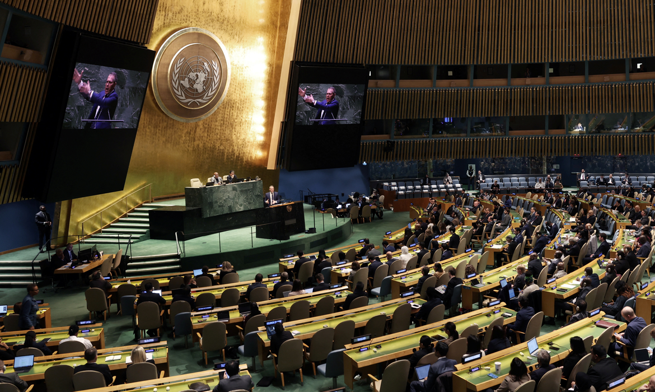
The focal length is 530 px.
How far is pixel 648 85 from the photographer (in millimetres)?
24703

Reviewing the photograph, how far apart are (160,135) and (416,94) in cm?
1209

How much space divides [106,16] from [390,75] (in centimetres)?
1466

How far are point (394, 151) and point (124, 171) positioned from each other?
13453 millimetres

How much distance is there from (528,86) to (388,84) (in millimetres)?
6865

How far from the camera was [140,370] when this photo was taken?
21.3 ft

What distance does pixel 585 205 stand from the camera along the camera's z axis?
795 inches

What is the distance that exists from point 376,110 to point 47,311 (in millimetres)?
17805

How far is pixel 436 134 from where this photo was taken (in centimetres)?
2622

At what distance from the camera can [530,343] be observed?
6570mm

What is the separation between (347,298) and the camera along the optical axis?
30.6ft

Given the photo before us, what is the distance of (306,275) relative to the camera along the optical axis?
1233 centimetres

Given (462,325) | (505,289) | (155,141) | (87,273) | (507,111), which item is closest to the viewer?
(462,325)

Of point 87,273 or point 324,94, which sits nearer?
point 87,273

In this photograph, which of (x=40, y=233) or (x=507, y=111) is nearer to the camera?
(x=40, y=233)

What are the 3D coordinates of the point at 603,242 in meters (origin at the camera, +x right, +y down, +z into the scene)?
(6.76, 1.13, 12.91)

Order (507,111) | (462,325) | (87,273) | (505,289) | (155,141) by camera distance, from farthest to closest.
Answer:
(507,111), (155,141), (87,273), (505,289), (462,325)

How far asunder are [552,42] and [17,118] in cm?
2207

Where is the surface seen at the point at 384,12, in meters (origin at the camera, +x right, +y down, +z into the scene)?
(2.46, -7.87, 22.61)

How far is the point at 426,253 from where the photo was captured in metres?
12.7

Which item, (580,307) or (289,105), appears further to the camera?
(289,105)

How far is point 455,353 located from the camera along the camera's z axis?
6.83 m

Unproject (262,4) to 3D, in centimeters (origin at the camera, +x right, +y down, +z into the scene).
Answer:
(-258, -763, 2102)
